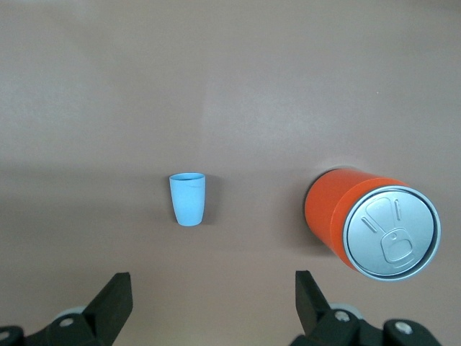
**Question:** Should I advise someone starting from the light-blue cup at (186, 185) to search to the right in the image for the orange can at (379, 225)?
**Answer:** yes

**Question:** To correct an aim that landed on the light-blue cup at (186, 185) when the orange can at (379, 225) was the target, which way in the image should it move, right or left?
**Answer:** right

**Question:** Where would you grab the grey lid at (391, 236), its left or right side, to pull it out toward the nearest side edge of the image?
**Answer:** right

